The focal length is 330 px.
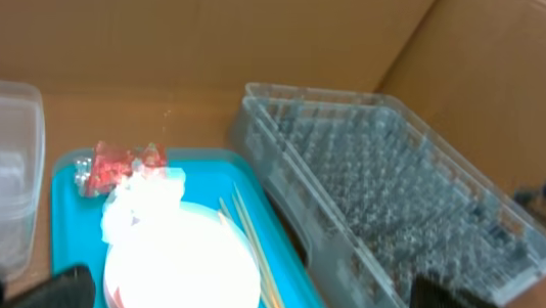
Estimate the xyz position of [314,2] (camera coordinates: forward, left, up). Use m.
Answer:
(0.724, -0.087, 0.323)

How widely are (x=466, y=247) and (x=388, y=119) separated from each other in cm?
39.4

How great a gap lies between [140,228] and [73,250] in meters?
0.079

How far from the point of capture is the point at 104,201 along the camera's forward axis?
0.436 m

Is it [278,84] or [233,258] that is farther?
[278,84]

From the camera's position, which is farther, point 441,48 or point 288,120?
point 441,48

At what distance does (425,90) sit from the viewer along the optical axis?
986 millimetres

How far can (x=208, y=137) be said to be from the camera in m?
0.656

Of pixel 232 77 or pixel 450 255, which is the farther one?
pixel 232 77

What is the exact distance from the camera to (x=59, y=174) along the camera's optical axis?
430 mm

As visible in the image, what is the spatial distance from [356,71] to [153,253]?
2.477 ft

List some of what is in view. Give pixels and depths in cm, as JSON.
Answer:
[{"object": "plate", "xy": [182, 277], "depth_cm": 39.7}]

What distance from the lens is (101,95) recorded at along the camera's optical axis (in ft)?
2.047

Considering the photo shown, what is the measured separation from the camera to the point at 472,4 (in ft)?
2.901

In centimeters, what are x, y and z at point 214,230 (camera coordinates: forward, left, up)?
(46.5, 8.4, -10.9)

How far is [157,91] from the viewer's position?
0.690m

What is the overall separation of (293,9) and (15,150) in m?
0.570

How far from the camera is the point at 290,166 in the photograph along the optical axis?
52.5cm
